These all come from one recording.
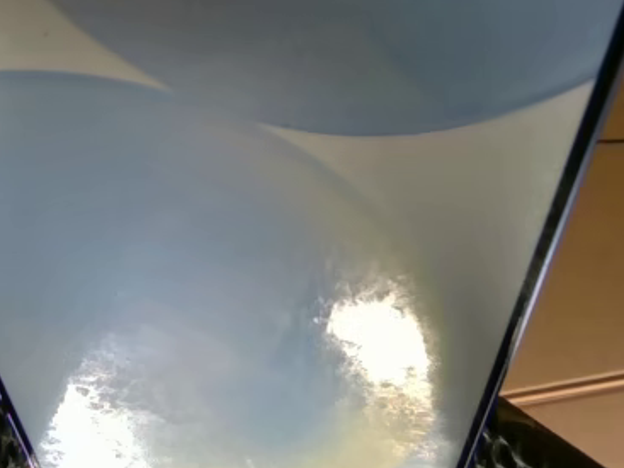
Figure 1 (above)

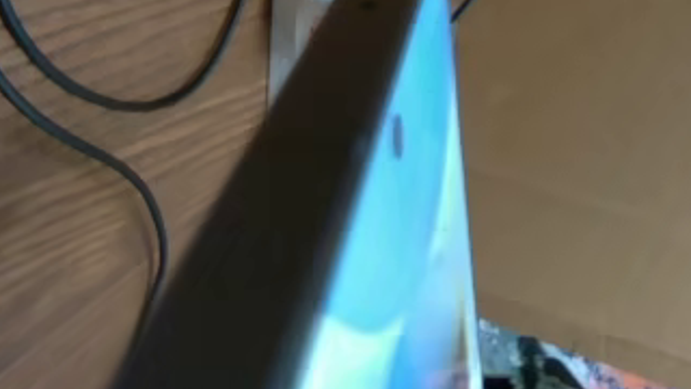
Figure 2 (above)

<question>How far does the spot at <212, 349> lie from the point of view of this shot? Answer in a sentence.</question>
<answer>From where the picture was taken, the spot at <212, 349> is about 0.042 metres away.</answer>
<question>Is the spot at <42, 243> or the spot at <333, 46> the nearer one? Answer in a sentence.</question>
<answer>Between the spot at <42, 243> and the spot at <333, 46>, the one closer to the camera is the spot at <333, 46>.</answer>
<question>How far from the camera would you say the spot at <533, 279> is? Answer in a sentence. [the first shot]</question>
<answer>Seen from the camera, the spot at <533, 279> lies at a depth of 0.074 metres.</answer>
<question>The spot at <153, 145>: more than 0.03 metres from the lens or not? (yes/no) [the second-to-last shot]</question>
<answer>Yes</answer>
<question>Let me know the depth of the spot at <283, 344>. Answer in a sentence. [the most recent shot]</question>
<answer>The spot at <283, 344> appears at a camera distance of 0.041 metres.</answer>
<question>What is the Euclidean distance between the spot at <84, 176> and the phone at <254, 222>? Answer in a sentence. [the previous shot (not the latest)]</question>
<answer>In the real scene, the spot at <84, 176> and the phone at <254, 222> are separated by 0.020 metres, point to point.</answer>
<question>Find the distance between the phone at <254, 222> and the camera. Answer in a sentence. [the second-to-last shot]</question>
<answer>From the look of it, the phone at <254, 222> is 0.066 metres from the camera.</answer>
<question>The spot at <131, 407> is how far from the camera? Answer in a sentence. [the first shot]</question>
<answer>Relative to the camera, the spot at <131, 407> sits at a depth of 0.082 metres.</answer>
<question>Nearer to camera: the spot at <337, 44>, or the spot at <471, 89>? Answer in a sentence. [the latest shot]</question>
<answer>Out of the spot at <337, 44> and the spot at <471, 89>, closest to the camera is the spot at <337, 44>.</answer>
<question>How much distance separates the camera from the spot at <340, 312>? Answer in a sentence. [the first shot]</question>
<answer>The range from the camera to the spot at <340, 312> is 0.075 metres.</answer>
